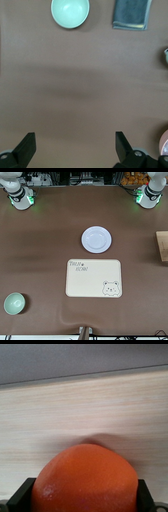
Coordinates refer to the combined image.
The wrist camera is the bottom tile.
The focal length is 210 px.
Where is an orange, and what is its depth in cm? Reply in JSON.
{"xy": [85, 490], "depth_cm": 11.7}
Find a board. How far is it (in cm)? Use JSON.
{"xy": [140, 413], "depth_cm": 14.3}
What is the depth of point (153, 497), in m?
0.174
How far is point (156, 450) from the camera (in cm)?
15.3
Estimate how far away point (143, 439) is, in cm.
15.1
